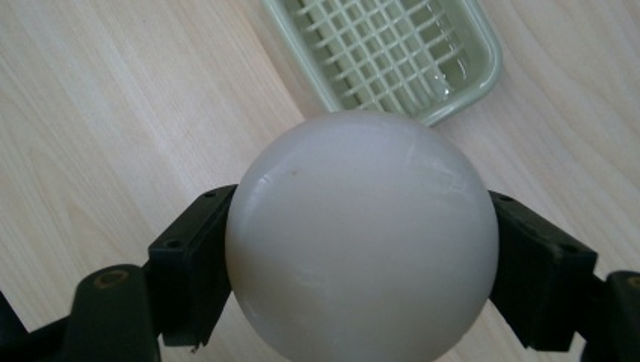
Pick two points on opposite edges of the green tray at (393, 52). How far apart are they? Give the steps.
Actual span: about 9.2 cm
Edges: (301, 62), (500, 62)
Span in pixels = 500 - 301 = 199 px
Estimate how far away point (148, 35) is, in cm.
19.0
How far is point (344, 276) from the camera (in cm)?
7.3
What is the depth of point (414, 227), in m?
0.071
